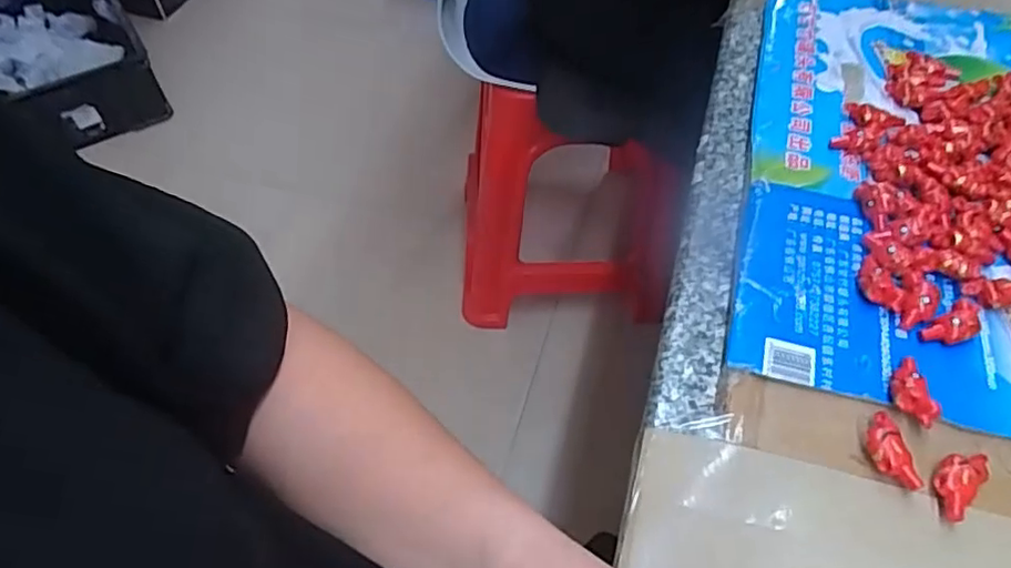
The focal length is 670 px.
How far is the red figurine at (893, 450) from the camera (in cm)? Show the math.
Edge pixels: (875, 412), (913, 491)
True size ≈ 4.2 cm
Size in pixels = √((913 - 875)² + (491 - 412)²) = 88 px
Depth = focal length · true size / size in pixels = 670 · 4.2 / 88 = 32.0 cm
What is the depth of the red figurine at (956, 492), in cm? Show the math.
Edge pixels: (985, 454), (944, 519)
True size ≈ 3.6 cm
Size in pixels = √((985 - 944)² + (519 - 454)²) = 77 px
Depth = focal length · true size / size in pixels = 670 · 3.6 / 77 = 31.3 cm
